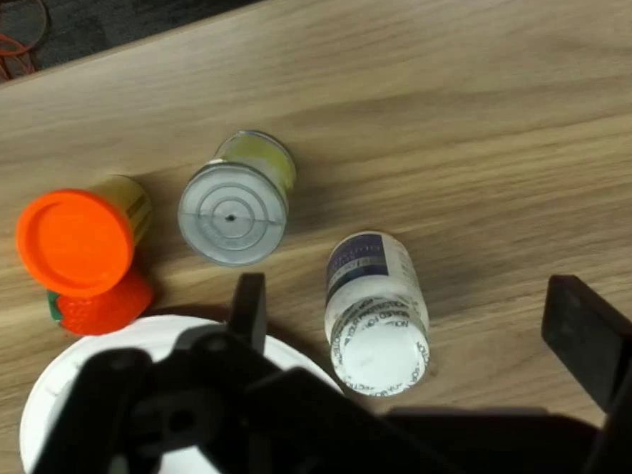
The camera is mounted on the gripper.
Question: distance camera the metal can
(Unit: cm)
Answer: Looking through the camera, the metal can is about 21.5 cm away.

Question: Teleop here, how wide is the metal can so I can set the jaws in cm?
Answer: To fit around the metal can, the fingers should spread 4.2 cm.

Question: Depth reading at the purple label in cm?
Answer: Looking through the camera, the purple label is about 24.0 cm away.

